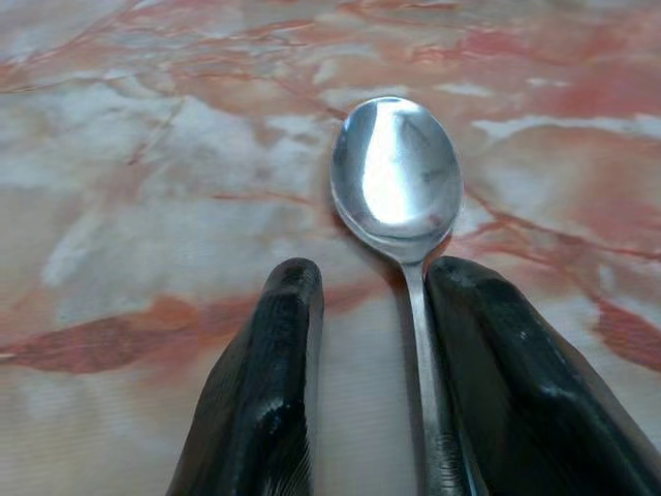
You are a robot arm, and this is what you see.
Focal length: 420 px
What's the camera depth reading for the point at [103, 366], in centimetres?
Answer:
10.7cm.
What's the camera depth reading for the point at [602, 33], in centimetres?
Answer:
20.6cm.
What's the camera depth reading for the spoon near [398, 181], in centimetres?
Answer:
13.5cm.
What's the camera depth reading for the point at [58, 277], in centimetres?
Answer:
12.6cm.
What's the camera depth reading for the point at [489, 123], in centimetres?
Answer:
16.3cm.
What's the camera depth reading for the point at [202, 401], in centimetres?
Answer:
6.8cm.
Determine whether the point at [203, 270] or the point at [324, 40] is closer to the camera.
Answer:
The point at [203, 270].
